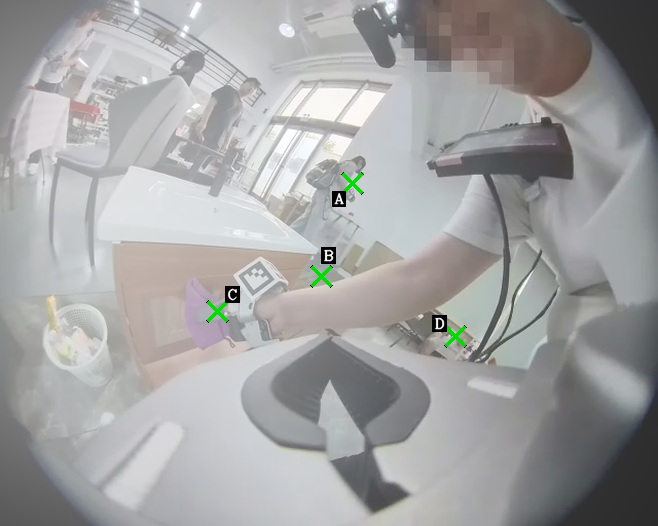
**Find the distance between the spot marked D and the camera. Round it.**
It's roughly 2.2 m from the lens.

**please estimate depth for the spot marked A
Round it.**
Around 2.9 m.

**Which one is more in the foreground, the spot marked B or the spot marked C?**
The spot marked C is in front.

